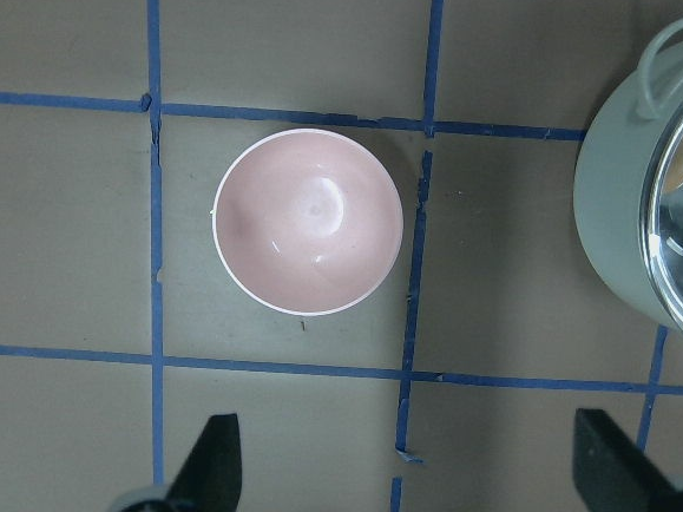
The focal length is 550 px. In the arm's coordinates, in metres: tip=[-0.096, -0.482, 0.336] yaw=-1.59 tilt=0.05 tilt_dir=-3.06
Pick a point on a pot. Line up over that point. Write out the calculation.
Pot: pixel (655, 172)
Going straight down, the gripper lands at: (376, 242)
Offset right in the picture ≈ 0.179 m
Offset up in the picture ≈ 0.059 m
Picture right, in the arm's axes = (cos(yaw), sin(yaw)) = (cos(-1.59), sin(-1.59)) = (-0.019, -1.000)
Picture up, in the arm's axes = (-sin(yaw), cos(yaw)) = (1.000, -0.019)
Move = offset right * picture right + offset up * picture up = 0.179 * (-0.019, -1.000) + 0.059 * (1.000, -0.019) = (0.056, -0.180) m
Goal = tip + move = (-0.096, -0.482) + (0.056, -0.180) = (-0.040, -0.662) m
Length of the move = sqrt(0.056^2 + (-0.180)^2) = 0.189 m
Lined up to begin with (within 0.02 m)? 0.189 >= 0.02, so no
